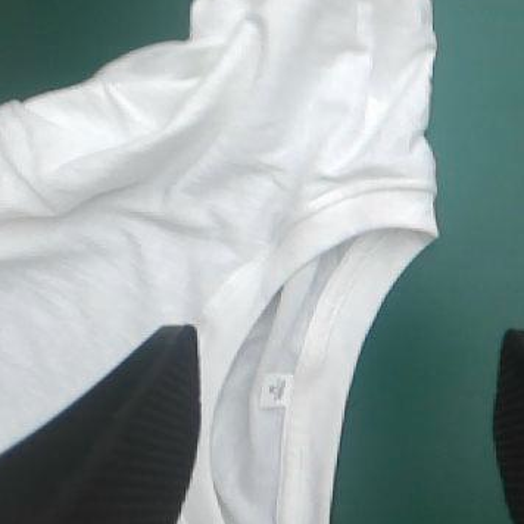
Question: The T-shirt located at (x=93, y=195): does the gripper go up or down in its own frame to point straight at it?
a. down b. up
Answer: a.

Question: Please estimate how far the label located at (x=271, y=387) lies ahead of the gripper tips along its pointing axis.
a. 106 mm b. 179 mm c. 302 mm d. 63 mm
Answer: b.

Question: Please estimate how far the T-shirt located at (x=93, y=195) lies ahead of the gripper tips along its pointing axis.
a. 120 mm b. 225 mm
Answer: b.

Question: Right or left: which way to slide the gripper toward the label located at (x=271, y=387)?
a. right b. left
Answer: b.

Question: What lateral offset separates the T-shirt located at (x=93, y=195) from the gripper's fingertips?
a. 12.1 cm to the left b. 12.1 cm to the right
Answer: a.

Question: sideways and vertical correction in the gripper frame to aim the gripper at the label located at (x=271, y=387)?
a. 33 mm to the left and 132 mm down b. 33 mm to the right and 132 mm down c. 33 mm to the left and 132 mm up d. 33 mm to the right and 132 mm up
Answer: a.

